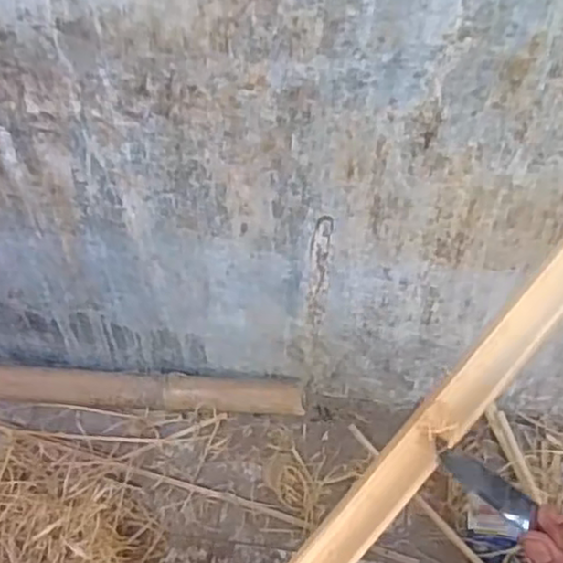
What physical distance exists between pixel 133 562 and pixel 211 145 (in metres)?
0.63

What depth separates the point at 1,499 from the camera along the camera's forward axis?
1023mm

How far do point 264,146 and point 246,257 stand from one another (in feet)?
0.64

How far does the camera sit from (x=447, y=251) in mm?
987

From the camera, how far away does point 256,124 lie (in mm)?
890

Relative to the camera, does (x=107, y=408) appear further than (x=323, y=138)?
Yes

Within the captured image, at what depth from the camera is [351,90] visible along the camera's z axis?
84.7 cm

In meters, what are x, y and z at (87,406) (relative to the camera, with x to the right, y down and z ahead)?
(-0.364, 0.236, 1.245)

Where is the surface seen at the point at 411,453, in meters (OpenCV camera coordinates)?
(0.069, 0.092, 0.351)

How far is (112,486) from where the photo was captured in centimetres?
106.4

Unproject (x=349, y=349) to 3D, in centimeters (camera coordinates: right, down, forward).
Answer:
(11.6, 12.1, 116.5)

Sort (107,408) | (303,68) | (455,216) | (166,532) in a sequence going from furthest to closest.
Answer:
(107,408)
(166,532)
(455,216)
(303,68)

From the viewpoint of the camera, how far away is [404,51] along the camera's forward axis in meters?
0.81

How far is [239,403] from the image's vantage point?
119.3 cm

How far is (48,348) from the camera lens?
50.66 inches

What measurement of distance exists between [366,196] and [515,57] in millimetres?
237

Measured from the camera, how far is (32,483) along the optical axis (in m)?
1.07

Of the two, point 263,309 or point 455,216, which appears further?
point 263,309

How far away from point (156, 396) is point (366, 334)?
1.296ft

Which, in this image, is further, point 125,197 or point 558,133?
point 125,197

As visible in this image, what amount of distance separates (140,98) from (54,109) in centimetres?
11.7

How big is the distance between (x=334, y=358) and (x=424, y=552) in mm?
362

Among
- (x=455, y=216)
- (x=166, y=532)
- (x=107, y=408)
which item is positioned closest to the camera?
(x=455, y=216)
